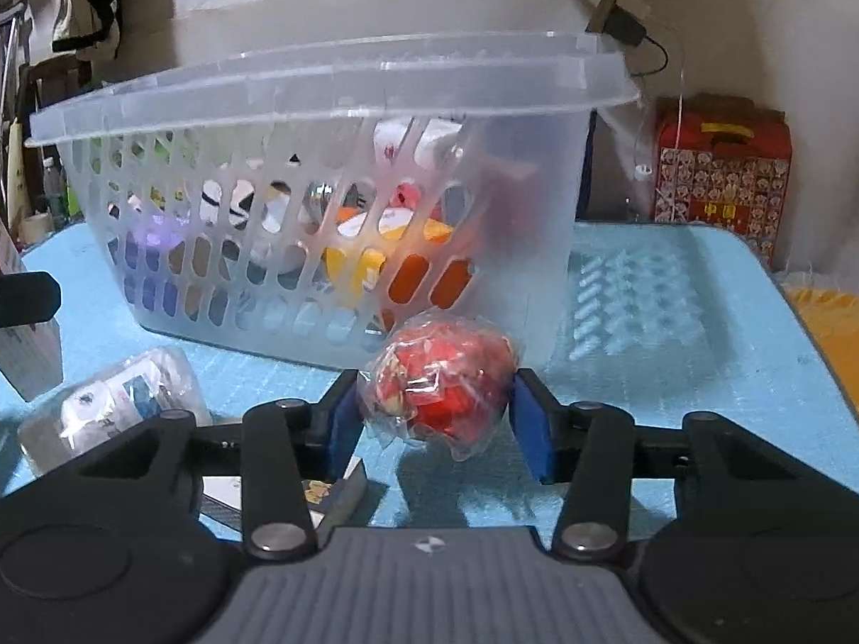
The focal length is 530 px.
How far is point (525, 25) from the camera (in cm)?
87.8
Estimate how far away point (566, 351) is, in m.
0.228
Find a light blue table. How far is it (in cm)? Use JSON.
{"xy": [691, 336], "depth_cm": 22.8}
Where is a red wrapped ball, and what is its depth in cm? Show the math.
Location: (440, 386)
Edge pixels: (379, 354), (506, 404)
Size in the image = √((506 - 379)² + (404 - 354)²) = 136 px
Real size ≈ 3.5 cm
Distance from the camera = focal length × real size / size in the image = 530 × 3.5 / 136 = 13.6 cm
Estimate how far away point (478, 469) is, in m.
0.172
